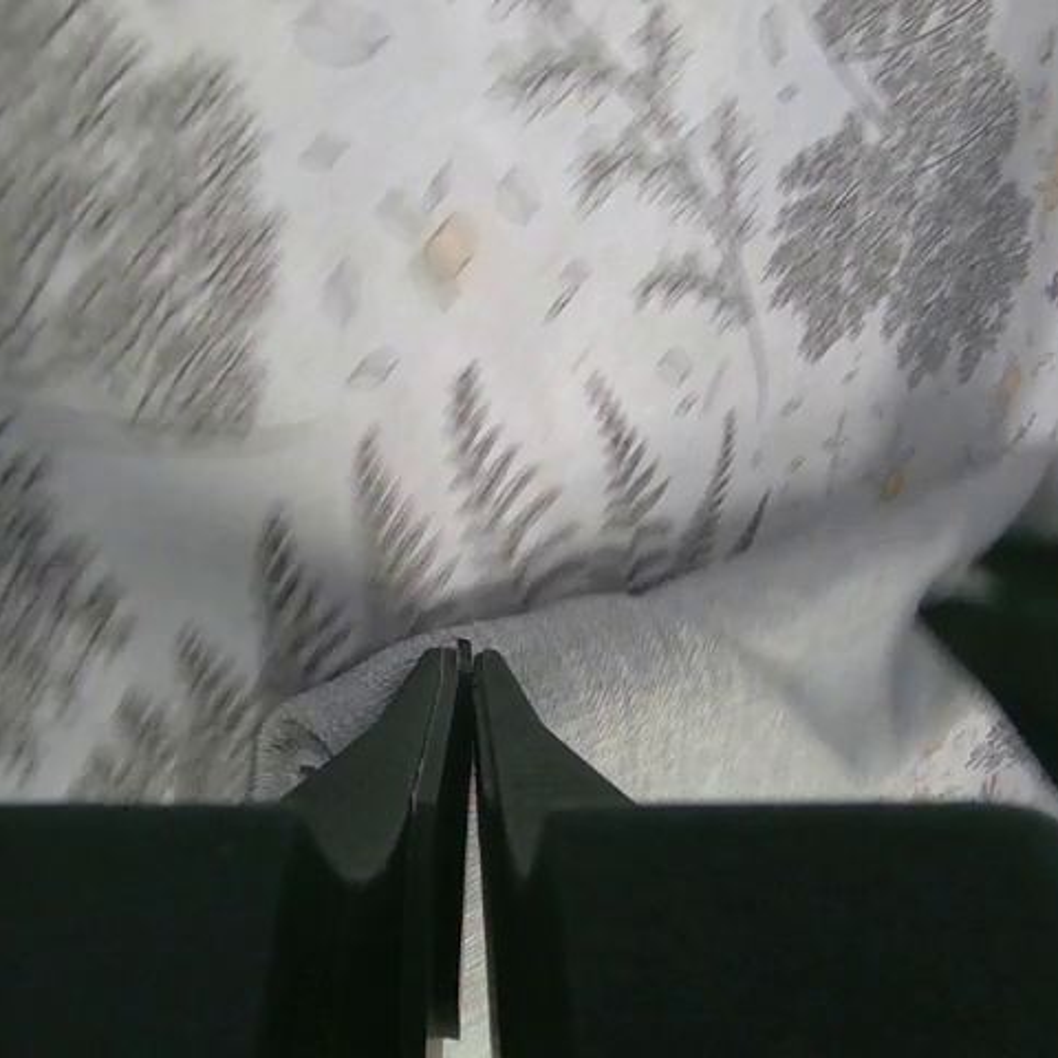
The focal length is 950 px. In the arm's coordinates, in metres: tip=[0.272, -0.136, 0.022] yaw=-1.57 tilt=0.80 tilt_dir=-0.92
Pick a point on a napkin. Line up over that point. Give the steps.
Napkin: pixel (732, 664)
Where the gripper would land: (413, 624)
Offset right in the image ≈ 0.073 m
Offset up in the image ≈ -0.029 m
Image right, in the arm's axes = (cos(yaw), sin(yaw)) = (cos(-1.57), sin(-1.57)) = (0.001, -1.000)
Image up, in the arm's axes = (-sin(yaw), cos(yaw)) = (1.000, 0.001)
Move = offset right * image right + offset up * image up = 0.073 * (0.001, -1.000) + (-0.029) * (1.000, 0.001) = (-0.029, -0.073) m
Target = tip + move = (0.272, -0.136) + (-0.029, -0.073) = (0.243, -0.209) m
Distance to move = sqrt((-0.029)^2 + (-0.073)^2) = 0.079 m
Lined up before the move (within 0.02 m)? 0.079 >= 0.02, so no
